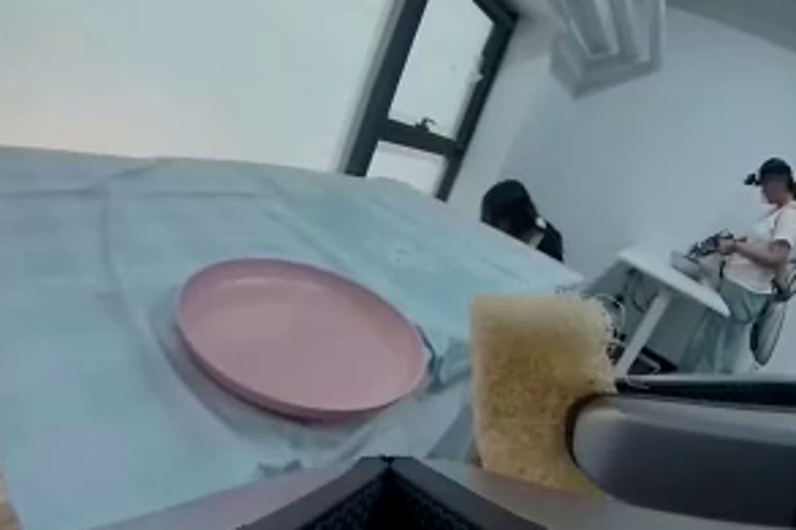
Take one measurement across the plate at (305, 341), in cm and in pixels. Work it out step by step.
Real size ≈ 24.1 cm
Edge pixels: (177, 311), (427, 374)
Size in the image = √((427 - 177)² + (374 - 311)²) = 258 px
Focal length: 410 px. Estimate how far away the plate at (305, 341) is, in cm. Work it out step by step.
Distance from the camera = focal length × real size / size in the image = 410 × 24.1 / 258 = 38.3 cm
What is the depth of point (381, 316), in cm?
47.1
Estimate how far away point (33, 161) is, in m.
0.55
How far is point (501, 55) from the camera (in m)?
2.17
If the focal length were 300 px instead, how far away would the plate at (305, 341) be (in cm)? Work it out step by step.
Distance from the camera = focal length × real size / size in the image = 300 × 24.1 / 258 = 28.0 cm
